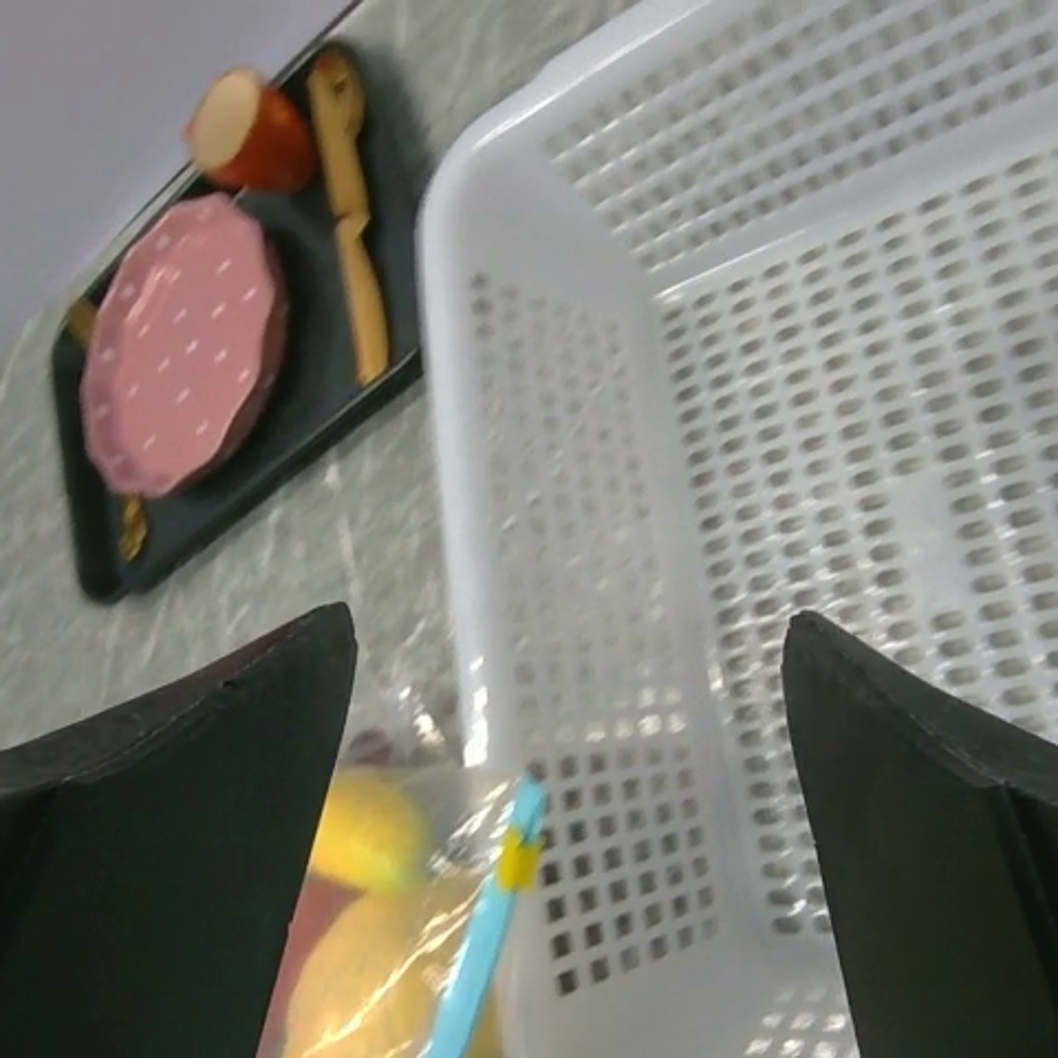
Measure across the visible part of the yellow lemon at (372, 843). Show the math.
Physical size ~ 3.3 cm
Edge pixels: (360, 889), (389, 783)
Apparent size = sqrt((389 - 360)**2 + (889 - 783)**2) = 110 px
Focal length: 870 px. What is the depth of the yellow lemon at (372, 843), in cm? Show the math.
Distance = focal length * physical size / apparent size = 870 * 3.3 / 110 = 26.1 cm
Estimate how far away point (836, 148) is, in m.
0.317
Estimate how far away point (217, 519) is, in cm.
51.1
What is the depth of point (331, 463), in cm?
48.9
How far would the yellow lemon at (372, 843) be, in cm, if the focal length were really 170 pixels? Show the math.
Distance = focal length * physical size / apparent size = 170 * 3.3 / 110 = 5.1 cm
